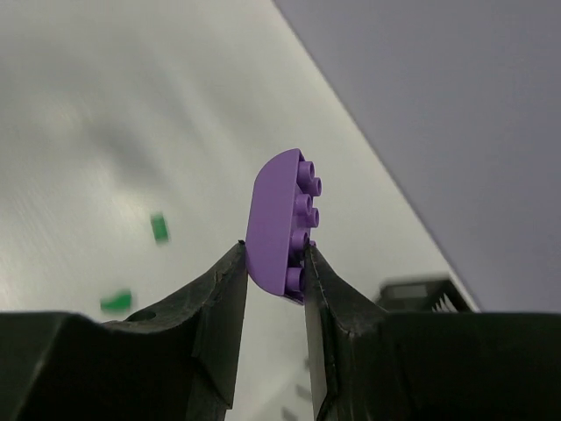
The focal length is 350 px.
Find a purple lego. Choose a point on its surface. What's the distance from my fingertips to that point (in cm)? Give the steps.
Where the fingertips would meet: at (275, 251), depth ≈ 14.9 cm
Purple lego: at (283, 214), depth ≈ 13.8 cm
Forward = object depth - fingertip depth = 13.8 - 14.9 = -1.1 cm
Right of the fingertips ≈ 0.4 cm
Down from the fingertips ≈ -1.6 cm
Total distance = √(forward² + right² + down²) = √((-1.1)² + 0.4² + (-1.6)²) = 2.0 cm
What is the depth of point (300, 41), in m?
0.624
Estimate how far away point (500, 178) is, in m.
0.465
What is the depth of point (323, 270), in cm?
11.0
